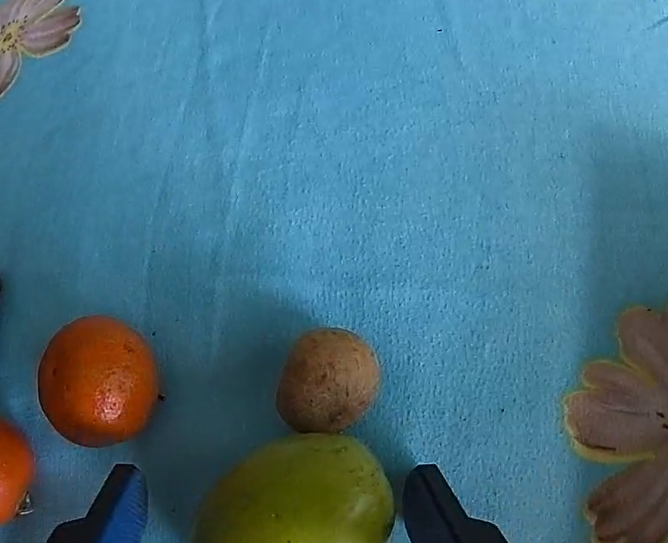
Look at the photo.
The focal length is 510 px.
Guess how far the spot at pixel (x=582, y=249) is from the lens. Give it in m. 0.132
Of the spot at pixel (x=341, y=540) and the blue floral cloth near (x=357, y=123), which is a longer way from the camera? blue floral cloth near (x=357, y=123)
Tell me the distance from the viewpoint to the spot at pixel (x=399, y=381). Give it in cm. 12.7
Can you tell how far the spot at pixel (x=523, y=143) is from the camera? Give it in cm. 14.4
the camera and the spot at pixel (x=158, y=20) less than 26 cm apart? yes
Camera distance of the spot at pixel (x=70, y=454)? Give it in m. 0.130
